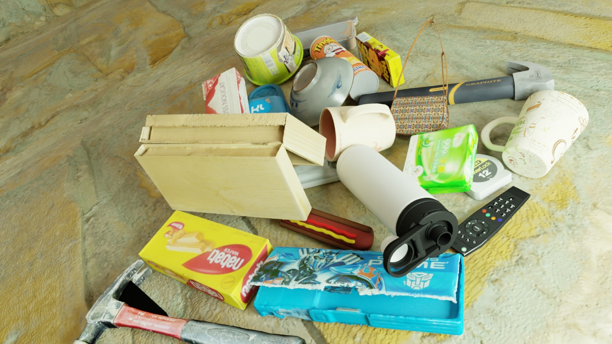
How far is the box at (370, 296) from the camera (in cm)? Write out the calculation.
Endpoints: (251, 283), (463, 291)
Physical size ≈ 25.1 cm
Size in pixels = √((463 - 251)² + (291 - 283)²) = 212 px
Focal length ≈ 440 px
Depth = focal length × physical size / size in pixels = 440 × 25.1 / 212 = 52.1 cm
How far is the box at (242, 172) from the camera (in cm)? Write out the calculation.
Endpoints: (137, 148), (322, 165)
Physical size ≈ 27.0 cm
Size in pixels = √((322 - 137)² + (165 - 148)²) = 186 px
Depth = focal length × physical size / size in pixels = 440 × 27.0 / 186 = 63.9 cm
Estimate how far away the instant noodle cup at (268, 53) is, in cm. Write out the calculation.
Endpoints: (267, 13), (267, 84)
Physical size ≈ 15.6 cm
Size in pixels = 84 - 13 = 71 px
Depth = focal length × physical size / size in pixels = 440 × 15.6 / 71 = 96.7 cm
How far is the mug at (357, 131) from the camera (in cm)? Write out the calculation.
Endpoints: (319, 132), (395, 132)
Physical size ≈ 11.9 cm
Size in pixels = 395 - 319 = 76 px
Depth = focal length × physical size / size in pixels = 440 × 11.9 / 76 = 68.9 cm
